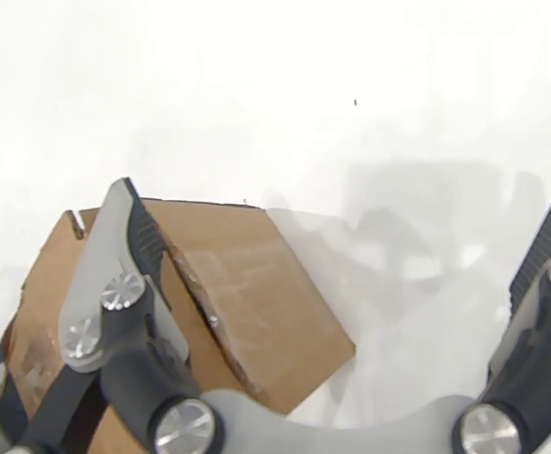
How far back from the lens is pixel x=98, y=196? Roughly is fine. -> 11 inches
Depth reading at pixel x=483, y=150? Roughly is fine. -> 7 inches
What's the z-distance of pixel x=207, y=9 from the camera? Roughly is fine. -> 10 inches
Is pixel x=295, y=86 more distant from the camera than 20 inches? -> no
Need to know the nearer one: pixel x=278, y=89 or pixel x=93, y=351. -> pixel x=93, y=351
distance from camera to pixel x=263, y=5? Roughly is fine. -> 9 inches
